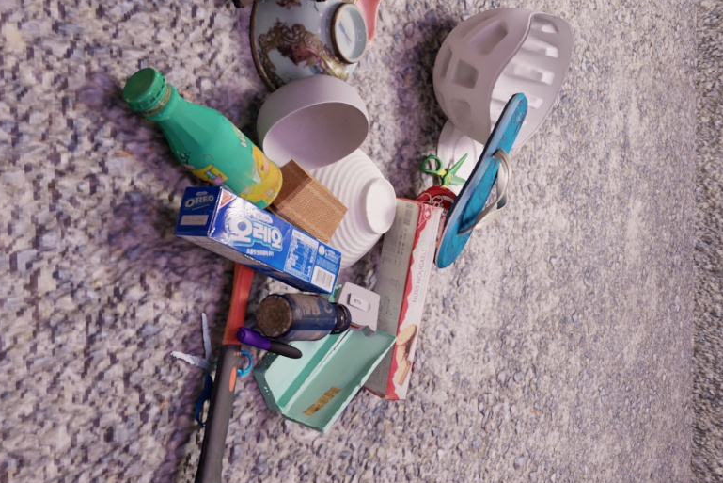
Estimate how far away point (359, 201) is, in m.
1.12
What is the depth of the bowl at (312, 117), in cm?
102.7
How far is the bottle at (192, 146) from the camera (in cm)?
91.3
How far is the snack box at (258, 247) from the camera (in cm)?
95.9
